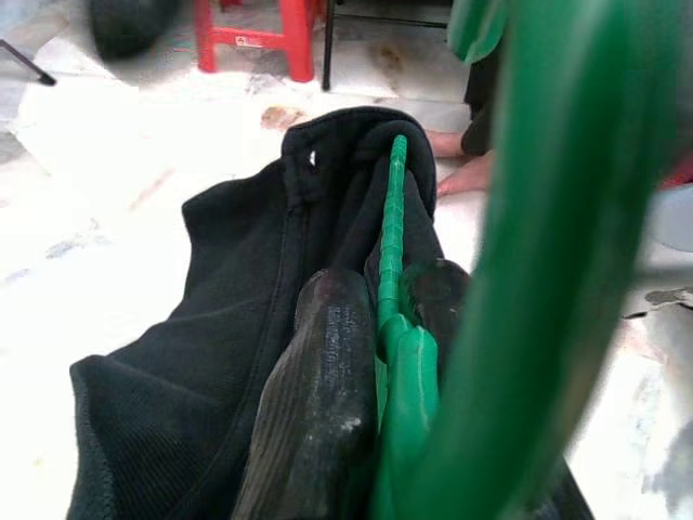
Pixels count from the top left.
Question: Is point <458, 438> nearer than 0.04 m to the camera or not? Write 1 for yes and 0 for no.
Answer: 0

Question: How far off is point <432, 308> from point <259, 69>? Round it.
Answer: Estimated: 1.35 m.

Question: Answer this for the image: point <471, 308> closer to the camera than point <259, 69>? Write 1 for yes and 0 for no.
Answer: 1

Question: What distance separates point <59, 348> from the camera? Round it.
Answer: 0.89 m or so.

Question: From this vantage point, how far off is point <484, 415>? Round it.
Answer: I'd estimate 0.06 m.

